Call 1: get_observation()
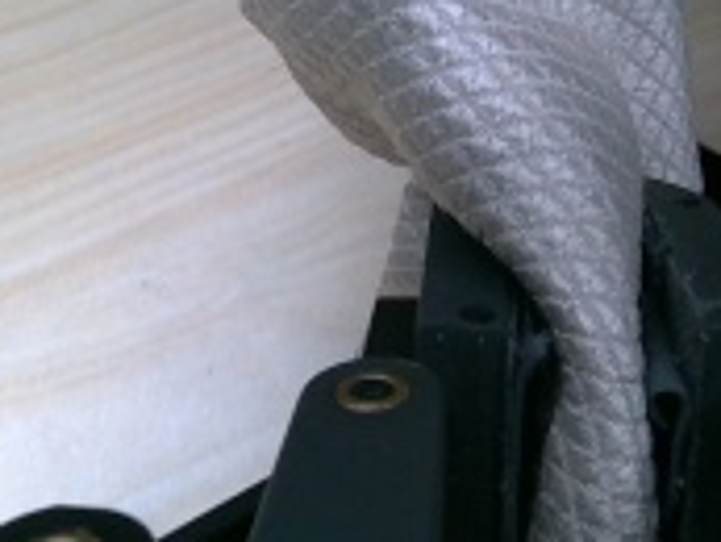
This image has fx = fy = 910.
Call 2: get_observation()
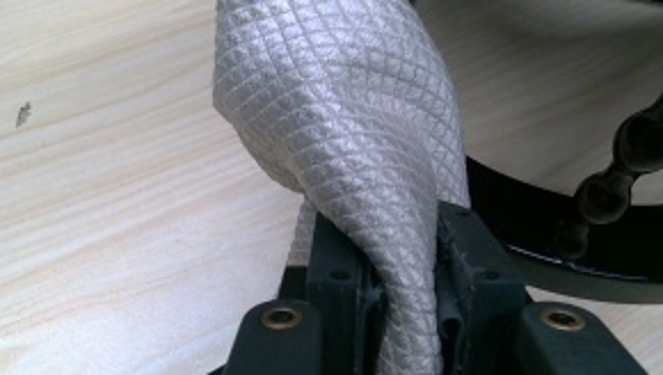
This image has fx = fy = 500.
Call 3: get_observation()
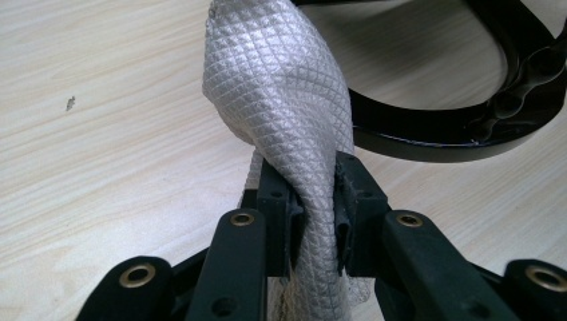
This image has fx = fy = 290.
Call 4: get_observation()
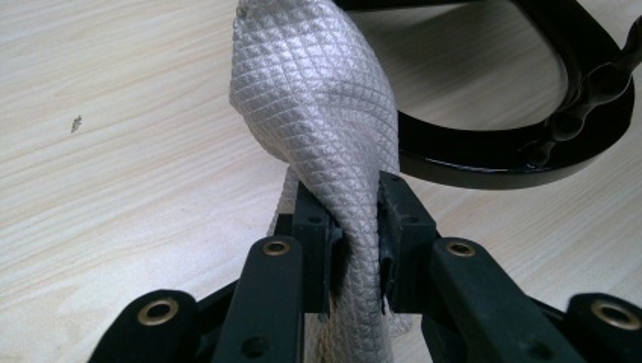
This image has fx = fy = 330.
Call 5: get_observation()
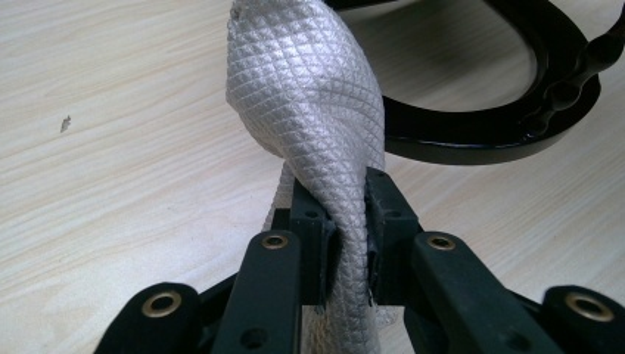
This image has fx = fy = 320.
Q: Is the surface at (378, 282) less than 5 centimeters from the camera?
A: no
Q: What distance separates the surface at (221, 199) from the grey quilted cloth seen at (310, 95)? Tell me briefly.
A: Just about 13.4 centimeters.
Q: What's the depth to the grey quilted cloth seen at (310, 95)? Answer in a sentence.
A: It's roughly 8.8 centimeters from the lens.
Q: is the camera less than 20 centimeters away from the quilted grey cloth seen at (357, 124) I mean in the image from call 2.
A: yes
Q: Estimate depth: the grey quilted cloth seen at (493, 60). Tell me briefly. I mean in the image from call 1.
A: Around 8.4 centimeters.
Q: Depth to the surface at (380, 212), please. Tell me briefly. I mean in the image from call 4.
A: Estimated at 9.1 centimeters.
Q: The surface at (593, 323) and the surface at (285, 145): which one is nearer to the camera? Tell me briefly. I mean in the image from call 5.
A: The surface at (593, 323), I think.
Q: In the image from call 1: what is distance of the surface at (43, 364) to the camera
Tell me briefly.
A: Estimated at 20.4 centimeters.
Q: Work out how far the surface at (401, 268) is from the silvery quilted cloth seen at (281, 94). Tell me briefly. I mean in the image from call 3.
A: 5.5 centimeters
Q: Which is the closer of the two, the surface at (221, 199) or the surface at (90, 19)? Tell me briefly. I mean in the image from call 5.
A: The surface at (221, 199), by the look of it.
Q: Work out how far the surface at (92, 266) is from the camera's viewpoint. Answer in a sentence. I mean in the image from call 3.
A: I'd estimate 17.0 centimeters.
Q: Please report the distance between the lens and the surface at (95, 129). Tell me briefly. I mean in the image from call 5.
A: 23.2 centimeters from the camera.
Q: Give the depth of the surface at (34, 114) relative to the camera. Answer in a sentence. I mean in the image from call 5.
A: It's about 23.9 centimeters away.
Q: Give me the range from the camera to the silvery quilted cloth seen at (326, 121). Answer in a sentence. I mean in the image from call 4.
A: It's 8.6 centimeters away.
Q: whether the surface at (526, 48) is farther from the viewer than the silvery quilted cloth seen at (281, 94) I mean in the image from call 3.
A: yes
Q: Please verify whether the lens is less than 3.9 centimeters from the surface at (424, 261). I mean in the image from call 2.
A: no
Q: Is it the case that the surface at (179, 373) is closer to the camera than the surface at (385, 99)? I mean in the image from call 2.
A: no
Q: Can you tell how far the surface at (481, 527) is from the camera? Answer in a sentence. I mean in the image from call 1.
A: It's 8.0 centimeters away.
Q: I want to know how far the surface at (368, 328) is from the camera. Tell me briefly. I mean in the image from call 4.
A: Looks like 7.9 centimeters.
